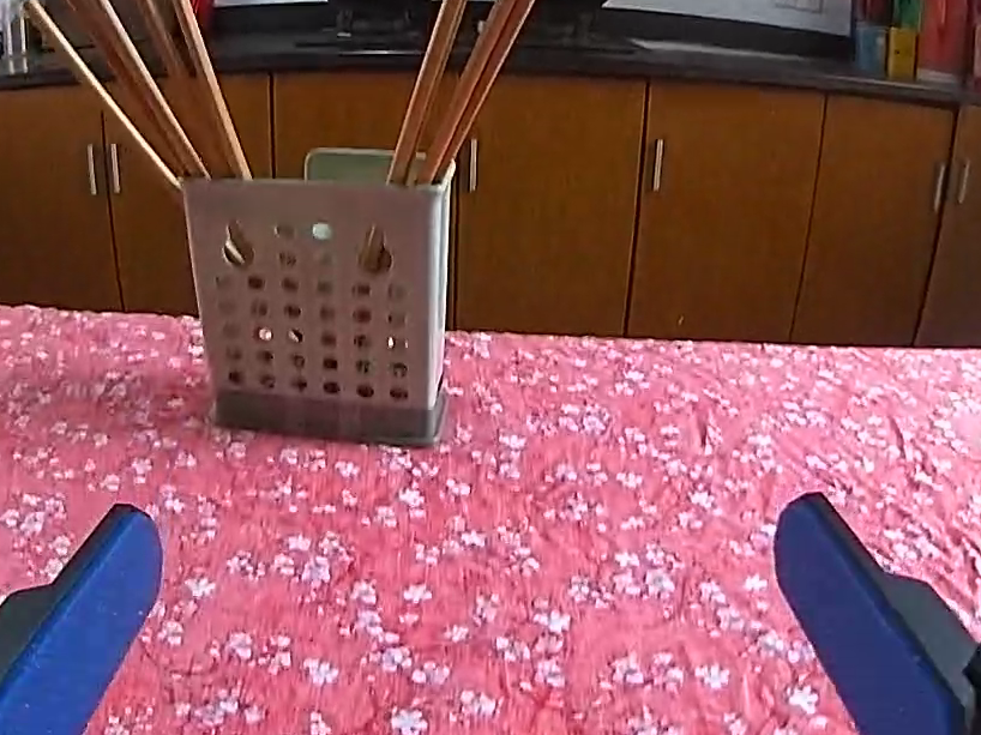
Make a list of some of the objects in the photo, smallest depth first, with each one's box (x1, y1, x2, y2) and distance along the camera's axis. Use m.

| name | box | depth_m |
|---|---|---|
| metal utensil holder | [185, 150, 451, 446] | 0.367 |
| wooden cabinet | [793, 97, 955, 347] | 1.528 |
| wooden cabinet | [627, 83, 824, 342] | 1.530 |
| wooden cabinet | [455, 77, 645, 335] | 1.549 |

